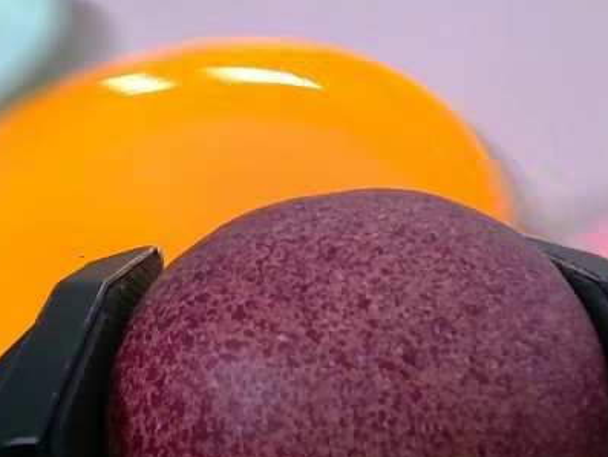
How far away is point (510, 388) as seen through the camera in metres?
0.06

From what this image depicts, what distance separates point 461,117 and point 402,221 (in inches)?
6.60

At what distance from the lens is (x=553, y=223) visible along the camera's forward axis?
189mm

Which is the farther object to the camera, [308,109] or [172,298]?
[308,109]

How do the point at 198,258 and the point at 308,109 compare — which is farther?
the point at 308,109

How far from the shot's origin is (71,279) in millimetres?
80

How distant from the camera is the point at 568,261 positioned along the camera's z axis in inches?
3.39

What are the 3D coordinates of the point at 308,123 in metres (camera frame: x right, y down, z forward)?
(0.002, -0.041, 0.235)

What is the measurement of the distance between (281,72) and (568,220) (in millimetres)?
125

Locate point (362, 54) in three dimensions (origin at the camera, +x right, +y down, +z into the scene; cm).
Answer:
(2.5, -7.7, 26.9)

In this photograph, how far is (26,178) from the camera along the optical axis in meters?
0.23

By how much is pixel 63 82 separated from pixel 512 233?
26.3 cm

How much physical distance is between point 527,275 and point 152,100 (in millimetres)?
211

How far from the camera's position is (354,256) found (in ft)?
0.23

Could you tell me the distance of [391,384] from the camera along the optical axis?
0.06 m

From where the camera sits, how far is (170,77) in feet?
0.84

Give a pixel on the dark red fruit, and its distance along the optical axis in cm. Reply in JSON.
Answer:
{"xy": [359, 396], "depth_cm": 6.0}

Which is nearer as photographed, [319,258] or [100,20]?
[319,258]
